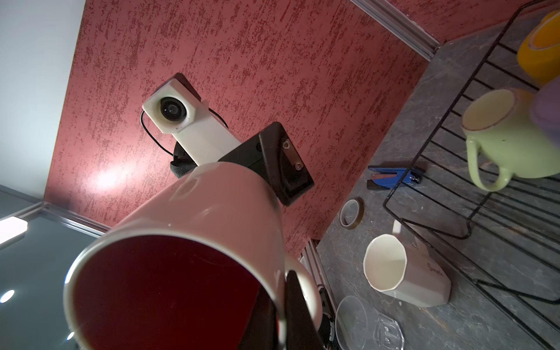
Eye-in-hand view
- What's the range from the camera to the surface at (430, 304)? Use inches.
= 11.9
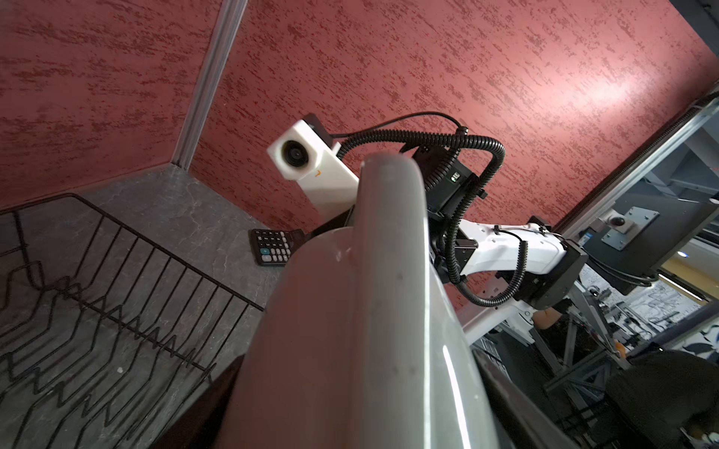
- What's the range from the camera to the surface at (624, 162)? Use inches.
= 25.8
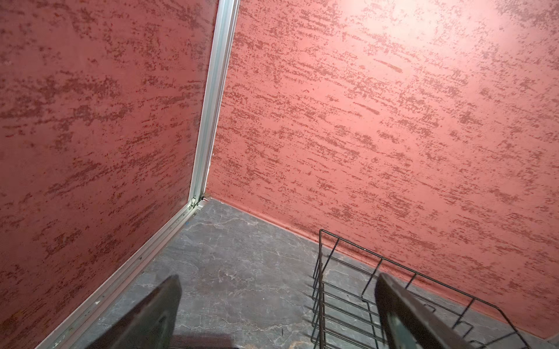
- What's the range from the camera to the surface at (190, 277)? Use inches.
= 15.4
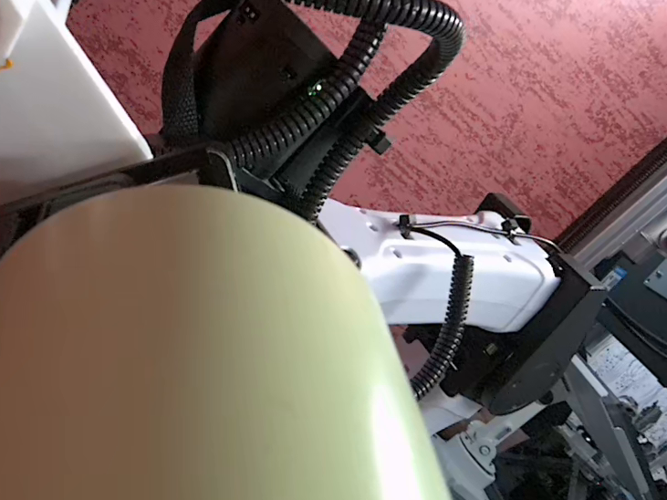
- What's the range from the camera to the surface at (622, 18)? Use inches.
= 31.3
